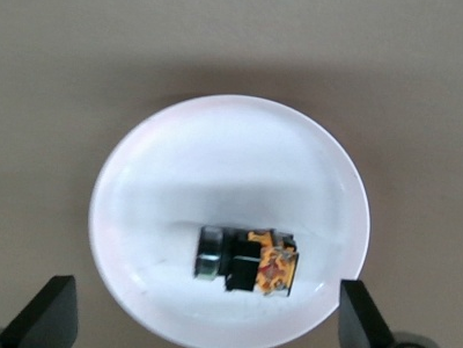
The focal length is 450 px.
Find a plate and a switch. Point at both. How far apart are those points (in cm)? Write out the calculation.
Plate: at (215, 153), depth ≈ 30.4 cm
Switch: at (247, 262), depth ≈ 29.1 cm
Gap in the image plane ≈ 7.3 cm
Depth gap = 30.4 − 29.1 = 1.3 cm
Total distance = √(gap in the image plane² + depth gap²) = √(7.3² + 1.3²) = 7.4 cm
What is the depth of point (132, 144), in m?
0.292
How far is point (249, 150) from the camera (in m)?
0.303
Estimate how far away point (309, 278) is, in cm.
32.1
